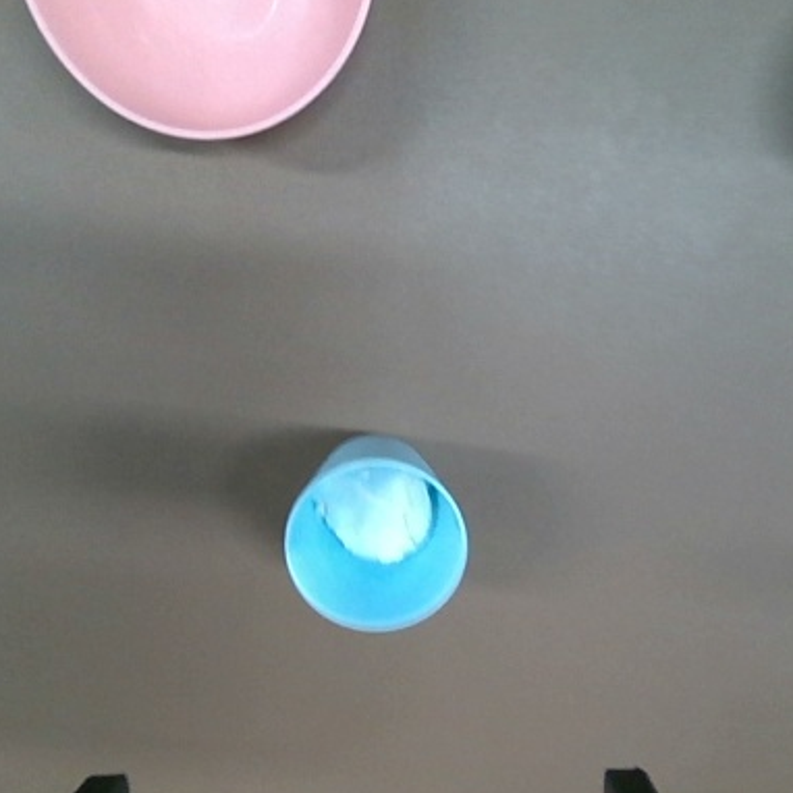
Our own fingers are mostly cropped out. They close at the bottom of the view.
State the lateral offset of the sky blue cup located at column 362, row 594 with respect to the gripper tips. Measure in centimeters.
Roughly 1.6 centimeters to the left for the sky blue cup located at column 362, row 594.
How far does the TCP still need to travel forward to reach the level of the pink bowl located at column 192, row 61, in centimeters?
The pink bowl located at column 192, row 61 is 19.9 centimeters ahead.
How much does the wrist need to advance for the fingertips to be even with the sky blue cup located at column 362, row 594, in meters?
About 0.209 meters.
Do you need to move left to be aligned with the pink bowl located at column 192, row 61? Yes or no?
Yes.
